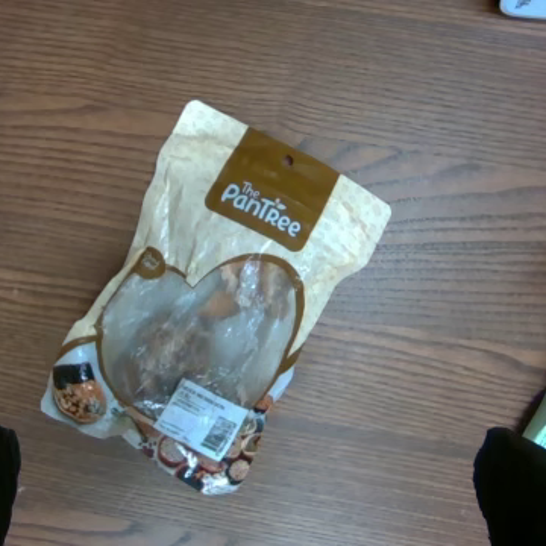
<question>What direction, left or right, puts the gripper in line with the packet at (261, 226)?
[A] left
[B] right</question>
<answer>[B] right</answer>
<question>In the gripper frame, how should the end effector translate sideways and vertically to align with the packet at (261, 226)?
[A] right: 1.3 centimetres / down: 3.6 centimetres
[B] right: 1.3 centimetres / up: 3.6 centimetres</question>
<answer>[A] right: 1.3 centimetres / down: 3.6 centimetres</answer>
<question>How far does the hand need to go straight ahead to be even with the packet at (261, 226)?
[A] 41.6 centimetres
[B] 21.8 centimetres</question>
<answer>[B] 21.8 centimetres</answer>
